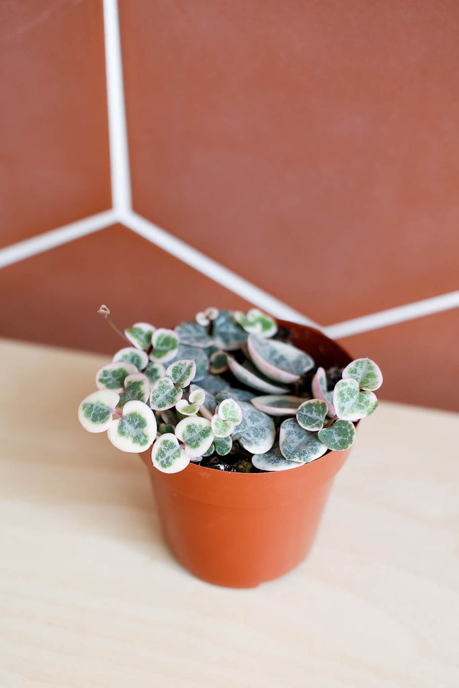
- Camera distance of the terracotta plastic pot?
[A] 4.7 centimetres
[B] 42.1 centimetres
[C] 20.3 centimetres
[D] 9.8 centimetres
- [C]
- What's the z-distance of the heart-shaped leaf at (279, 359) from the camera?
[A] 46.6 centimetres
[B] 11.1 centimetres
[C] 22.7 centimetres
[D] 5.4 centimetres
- [C]
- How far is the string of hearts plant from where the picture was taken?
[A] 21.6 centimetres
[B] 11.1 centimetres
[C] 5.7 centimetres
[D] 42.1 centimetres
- [A]
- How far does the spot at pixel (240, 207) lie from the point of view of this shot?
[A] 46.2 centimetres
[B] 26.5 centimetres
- [B]
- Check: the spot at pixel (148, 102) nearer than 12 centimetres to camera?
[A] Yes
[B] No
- [B]
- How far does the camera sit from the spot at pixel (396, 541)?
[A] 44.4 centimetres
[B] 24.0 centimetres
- [B]
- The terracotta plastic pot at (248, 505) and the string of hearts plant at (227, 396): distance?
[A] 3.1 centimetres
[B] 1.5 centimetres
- [A]
